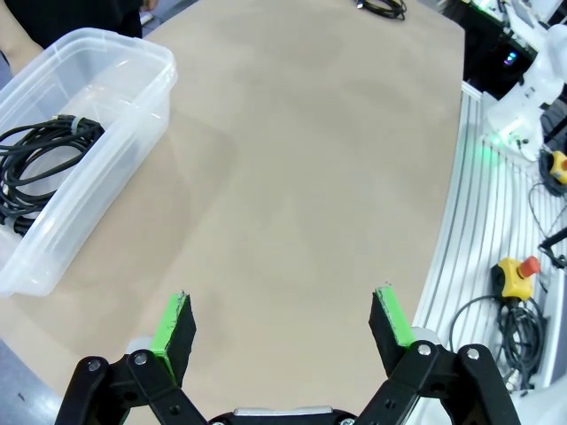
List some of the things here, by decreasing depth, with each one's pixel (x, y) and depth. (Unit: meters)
- black coiled cable: [521, 328], 0.518 m
- clear plastic bin: [119, 82], 0.392 m
- black coiled cable: [18, 205], 0.278 m

